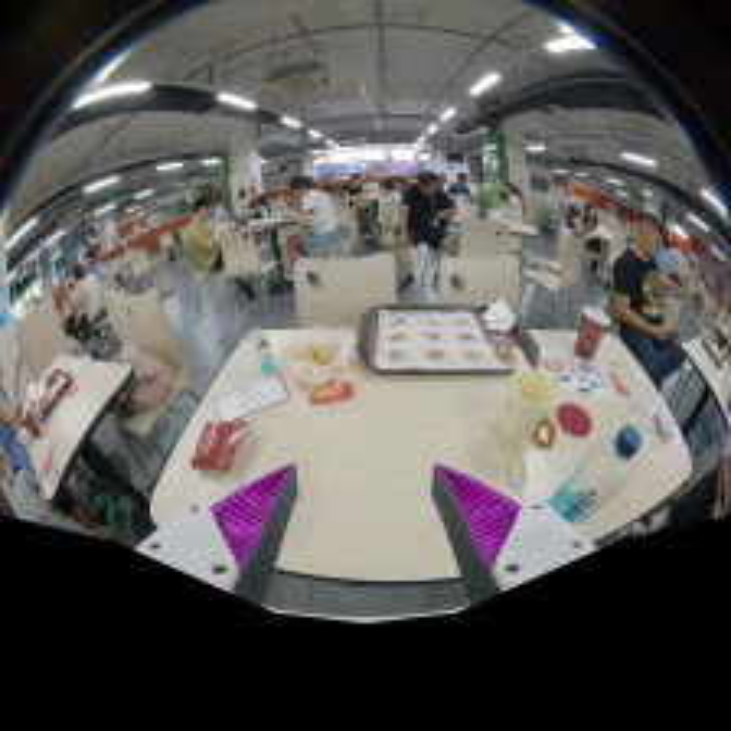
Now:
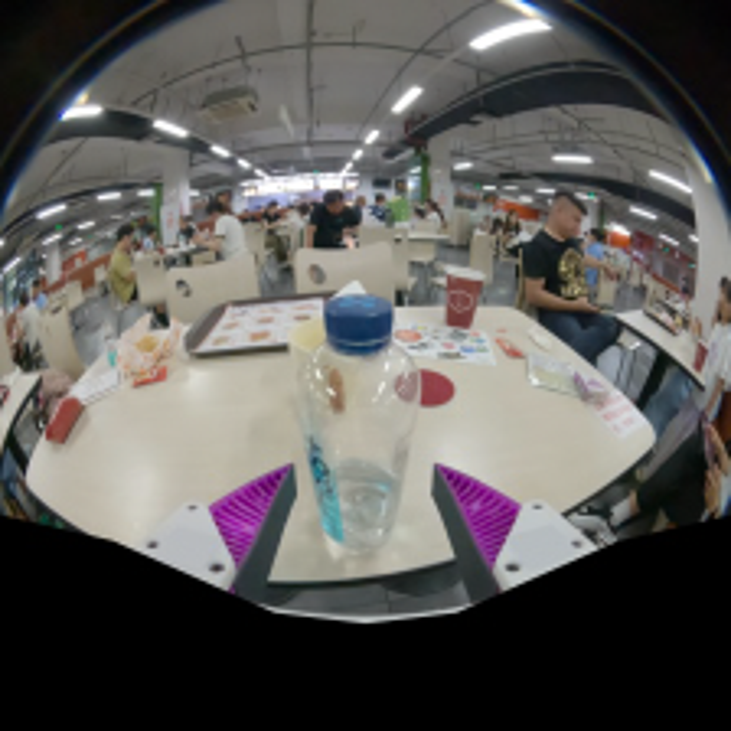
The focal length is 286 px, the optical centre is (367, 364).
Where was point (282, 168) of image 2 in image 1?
[353, 138]
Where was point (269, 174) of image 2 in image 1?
[340, 144]
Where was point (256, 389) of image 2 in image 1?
[458, 417]
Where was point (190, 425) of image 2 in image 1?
[411, 454]
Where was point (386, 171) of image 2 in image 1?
[459, 145]
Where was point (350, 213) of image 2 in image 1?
[444, 196]
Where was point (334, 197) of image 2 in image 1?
[429, 179]
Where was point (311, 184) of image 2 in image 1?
[383, 154]
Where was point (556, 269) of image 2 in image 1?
[640, 288]
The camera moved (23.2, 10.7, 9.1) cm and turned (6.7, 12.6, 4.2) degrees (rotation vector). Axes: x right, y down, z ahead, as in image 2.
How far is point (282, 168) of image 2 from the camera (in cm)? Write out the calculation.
In image 1: (353, 138)
Lens distortion: too large to triangulate
Depth ≈ 582.8 cm
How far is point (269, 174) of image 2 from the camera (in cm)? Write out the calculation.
In image 1: (340, 144)
Lens distortion: too large to triangulate
Depth ≈ 582.5 cm
